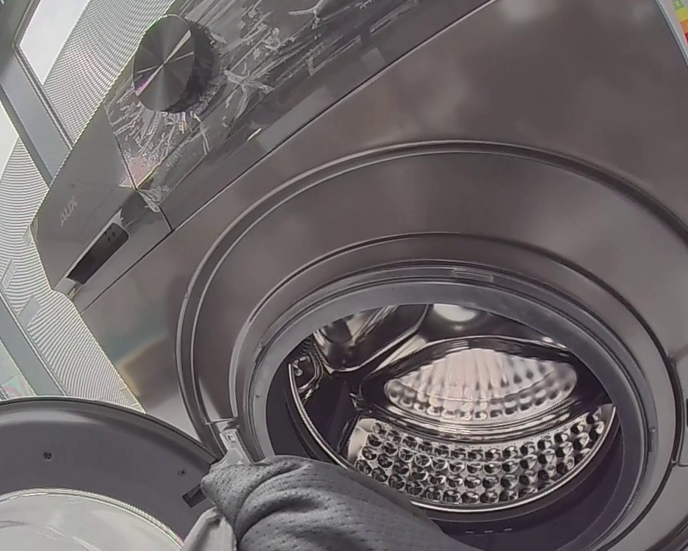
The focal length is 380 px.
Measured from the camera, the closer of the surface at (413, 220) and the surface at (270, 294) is the surface at (413, 220).
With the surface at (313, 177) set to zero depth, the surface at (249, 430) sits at 11.7 cm.
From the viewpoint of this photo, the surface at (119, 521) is 26.4 cm away.
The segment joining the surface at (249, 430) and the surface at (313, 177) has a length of 24.7 cm.
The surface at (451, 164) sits 19.7 cm from the camera.
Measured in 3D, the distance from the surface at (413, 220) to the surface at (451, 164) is 3.8 cm.
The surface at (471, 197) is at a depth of 20.3 cm.
